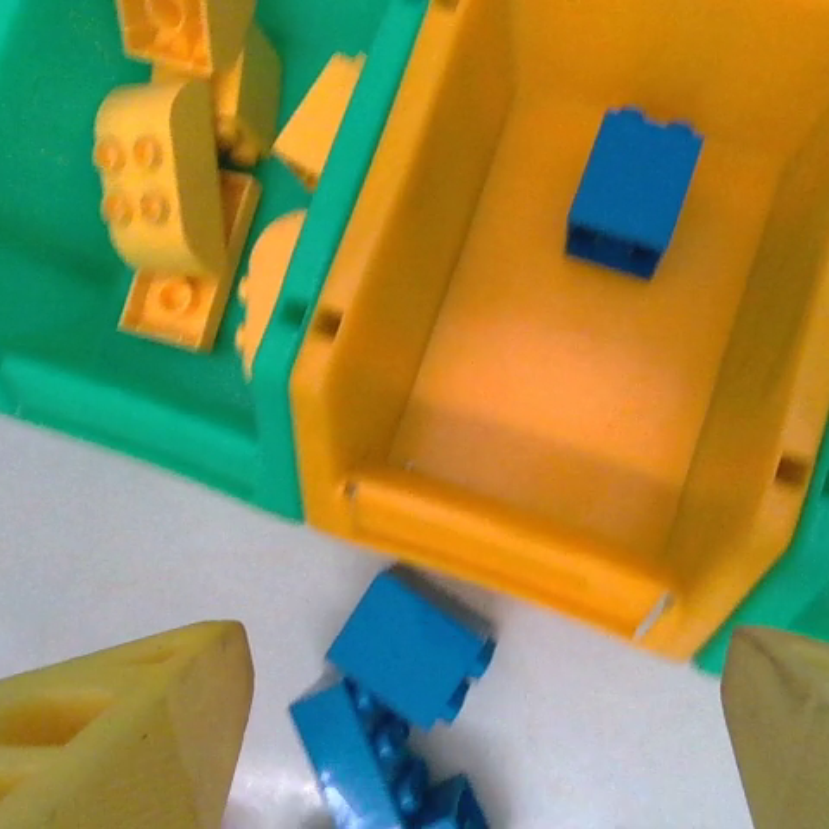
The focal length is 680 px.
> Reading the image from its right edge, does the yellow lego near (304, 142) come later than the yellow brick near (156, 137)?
no
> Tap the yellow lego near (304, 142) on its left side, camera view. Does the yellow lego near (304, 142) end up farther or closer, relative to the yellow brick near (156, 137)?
farther
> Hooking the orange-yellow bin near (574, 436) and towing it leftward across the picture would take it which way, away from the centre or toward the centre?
toward the centre
